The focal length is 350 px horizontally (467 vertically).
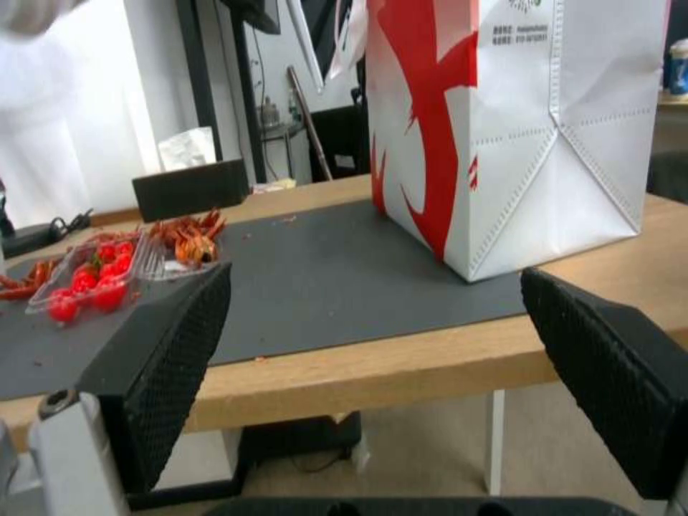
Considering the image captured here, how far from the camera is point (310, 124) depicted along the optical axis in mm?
2583

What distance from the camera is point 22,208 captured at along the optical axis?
0.88 metres

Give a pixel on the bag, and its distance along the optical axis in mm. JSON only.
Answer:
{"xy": [515, 129], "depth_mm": 289}

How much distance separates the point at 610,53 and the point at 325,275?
11.73 inches

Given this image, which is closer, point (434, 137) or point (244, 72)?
point (434, 137)

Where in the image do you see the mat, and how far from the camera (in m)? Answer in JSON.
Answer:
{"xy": [344, 279], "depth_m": 0.361}

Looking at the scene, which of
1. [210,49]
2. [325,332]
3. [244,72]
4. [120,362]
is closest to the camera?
[120,362]

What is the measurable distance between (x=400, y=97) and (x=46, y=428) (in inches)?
14.90

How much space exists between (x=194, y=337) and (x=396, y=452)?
4.034 ft

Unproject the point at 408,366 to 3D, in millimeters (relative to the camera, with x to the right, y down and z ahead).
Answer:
(42, 54, 227)

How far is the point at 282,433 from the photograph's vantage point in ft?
4.34

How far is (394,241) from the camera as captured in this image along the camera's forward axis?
16.95 inches

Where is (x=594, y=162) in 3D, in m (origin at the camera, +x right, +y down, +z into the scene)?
(0.224, -0.064, 0.310)

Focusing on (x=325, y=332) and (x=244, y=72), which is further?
(x=244, y=72)

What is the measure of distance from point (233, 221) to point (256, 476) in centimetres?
83.1

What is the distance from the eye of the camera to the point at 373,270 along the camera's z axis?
36.6 centimetres

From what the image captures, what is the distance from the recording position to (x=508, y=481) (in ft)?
3.45

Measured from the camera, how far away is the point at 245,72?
1.41 m

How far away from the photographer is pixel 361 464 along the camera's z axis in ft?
3.85
